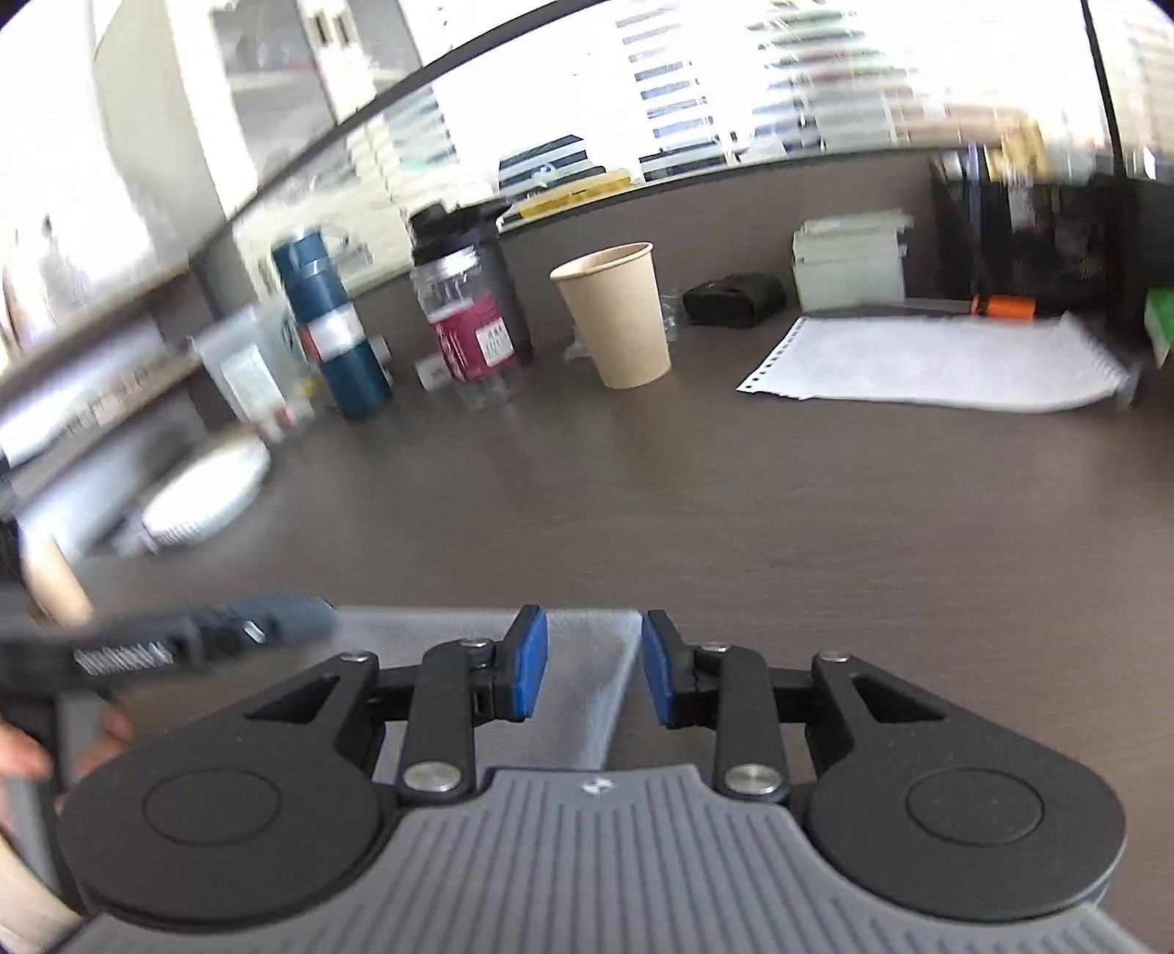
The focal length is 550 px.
Q1. Find the true width of the red label at <475, 339>.
A1. 5.8 centimetres

